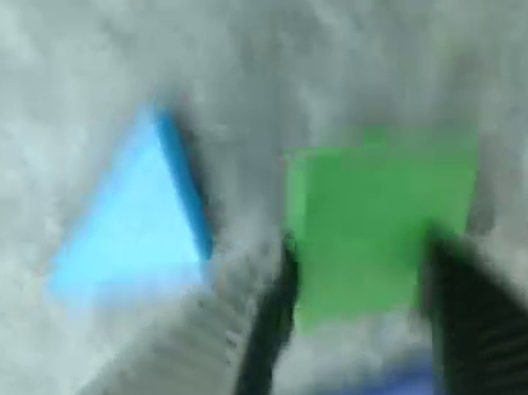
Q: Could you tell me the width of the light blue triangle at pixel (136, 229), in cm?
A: about 2.5 cm
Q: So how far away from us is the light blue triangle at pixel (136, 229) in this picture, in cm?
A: about 11.9 cm
